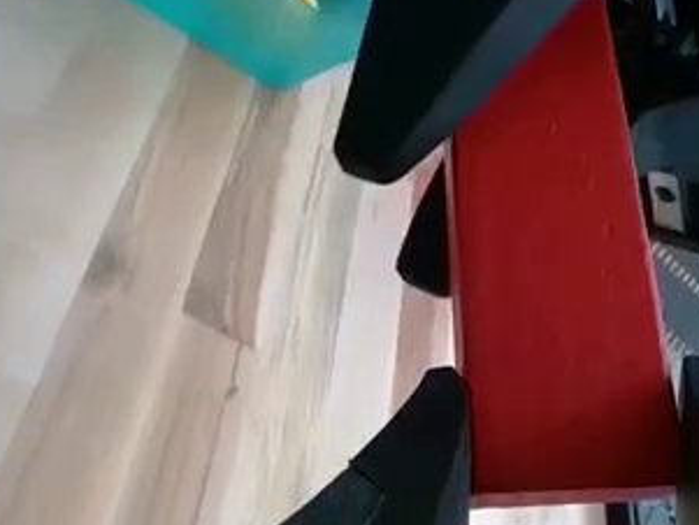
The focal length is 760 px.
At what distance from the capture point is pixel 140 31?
0.396 m

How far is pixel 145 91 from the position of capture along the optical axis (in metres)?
0.380

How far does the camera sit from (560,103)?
4.48 inches

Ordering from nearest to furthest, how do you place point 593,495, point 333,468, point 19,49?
1. point 593,495
2. point 19,49
3. point 333,468

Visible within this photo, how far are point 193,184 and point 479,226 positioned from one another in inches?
11.29

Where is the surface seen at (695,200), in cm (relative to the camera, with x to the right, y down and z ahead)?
(9.0, -1.6, 18.6)

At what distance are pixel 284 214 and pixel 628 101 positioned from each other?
0.936ft

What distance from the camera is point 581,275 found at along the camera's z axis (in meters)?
0.105

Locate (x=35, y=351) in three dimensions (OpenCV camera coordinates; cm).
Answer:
(-11.2, 3.3, 29.3)

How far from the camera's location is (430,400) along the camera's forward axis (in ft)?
0.304

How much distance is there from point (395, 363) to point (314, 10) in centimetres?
19.7

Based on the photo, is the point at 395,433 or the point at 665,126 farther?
the point at 665,126

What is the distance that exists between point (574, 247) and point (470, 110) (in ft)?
0.081

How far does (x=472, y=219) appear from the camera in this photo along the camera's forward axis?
111mm

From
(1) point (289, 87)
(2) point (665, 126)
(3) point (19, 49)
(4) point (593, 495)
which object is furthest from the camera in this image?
(1) point (289, 87)

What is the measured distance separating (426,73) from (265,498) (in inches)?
10.67

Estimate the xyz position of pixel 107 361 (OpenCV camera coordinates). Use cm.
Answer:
(-9.3, 3.9, 31.2)

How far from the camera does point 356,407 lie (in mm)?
396

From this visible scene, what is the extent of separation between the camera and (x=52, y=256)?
31.2 cm

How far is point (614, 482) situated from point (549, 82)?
0.198 ft

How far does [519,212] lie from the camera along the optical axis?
0.109 meters

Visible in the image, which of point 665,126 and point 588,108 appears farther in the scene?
point 665,126

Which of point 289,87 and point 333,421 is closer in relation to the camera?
point 333,421
